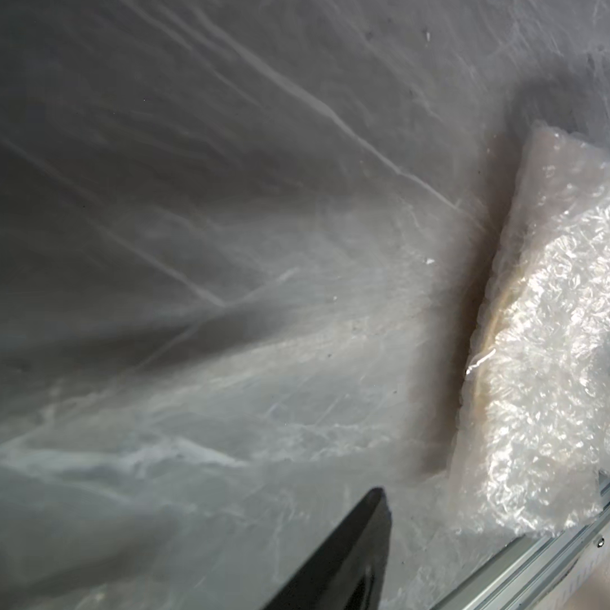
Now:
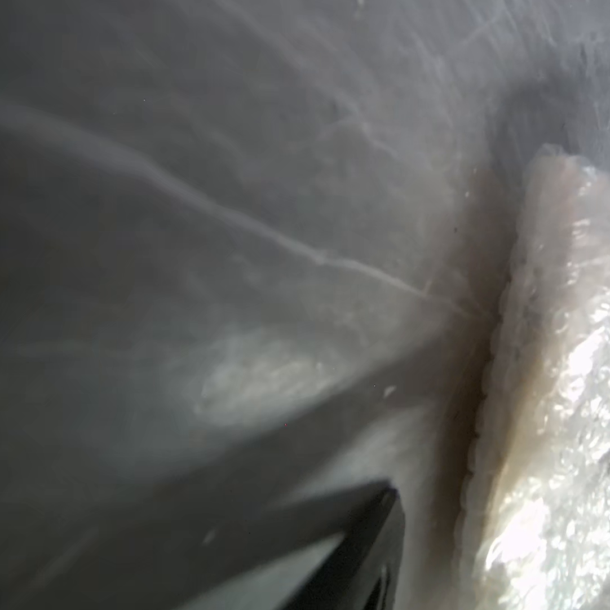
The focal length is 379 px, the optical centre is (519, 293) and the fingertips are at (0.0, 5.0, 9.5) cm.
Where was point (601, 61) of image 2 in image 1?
out of view
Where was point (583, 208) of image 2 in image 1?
[551, 159]
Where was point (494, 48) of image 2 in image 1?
[511, 60]
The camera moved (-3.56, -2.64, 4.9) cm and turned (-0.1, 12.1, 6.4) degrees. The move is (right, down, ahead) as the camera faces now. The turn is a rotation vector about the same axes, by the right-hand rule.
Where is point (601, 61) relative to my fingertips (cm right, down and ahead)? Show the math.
Match in image 1: out of view, so can't triangulate
Depth by eye ≈ 13.3 cm
Right of the camera ≈ 2.9 cm
Down from the camera ≈ -7.6 cm
From the fingertips = (right, down, depth) − fingertips = (2.9, -7.6, 13.3) − (0.0, 5.0, 9.5) = (2.9, -12.6, 3.8) cm
Between the fingers? no
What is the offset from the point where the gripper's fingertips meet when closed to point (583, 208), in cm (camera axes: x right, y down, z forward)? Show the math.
Match in image 1: (551, 159)
Lens distortion: small
Without the rotation = (551, 159) rotated by (0.1, -12.1, -6.4) degrees = (455, 159)
Parallax in x = 455 − 583 = -128 px
Pixels from centre = 455 − 519 = -64 px
Depth = (focal length × move right − pixels from centre × move ahead) / parallax = (379 × (-3.56) − (-64) × 4.9) / (-128) = (-1349.24 − (-313.6)) / (-128) = -1035.64 / (-128) = 8.1 cm
Right of the camera = (x − centre x) × depth / focal length = (583 − 519) × 8.1 / 379 = 1.4 cm
Down from the camera = (y − centre y) × depth / focal length = (208 − 293) × 8.1 / 379 = -1.8 cm
From the fingertips = (right, down, depth) − fingertips = (1.4, -1.8, 8.1) − (0.0, 5.0, 9.5) = (1.4, -6.8, -1.4) cm
Between the fingers? no
